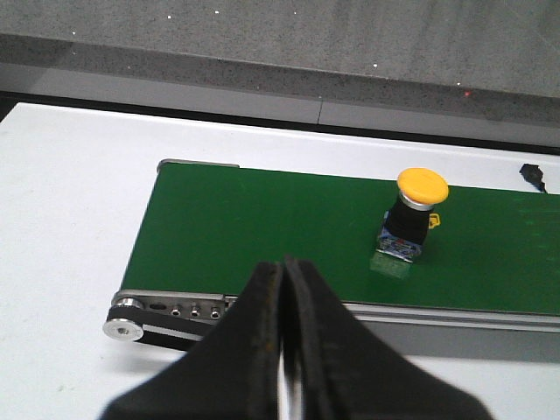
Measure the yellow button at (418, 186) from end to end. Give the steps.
True span: about 3.7 cm
Endpoints: (398, 186), (447, 186)
Apparent span = 447 - 398 = 49 px
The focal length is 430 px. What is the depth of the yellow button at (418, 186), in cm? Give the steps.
Depth = focal length * true span / apparent span = 430 * 3.7 / 49 = 32.5 cm
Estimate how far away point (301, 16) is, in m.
0.68
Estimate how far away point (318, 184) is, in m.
0.43
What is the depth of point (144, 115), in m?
0.60
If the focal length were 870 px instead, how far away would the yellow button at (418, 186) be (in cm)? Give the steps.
Depth = focal length * true span / apparent span = 870 * 3.7 / 49 = 65.7 cm
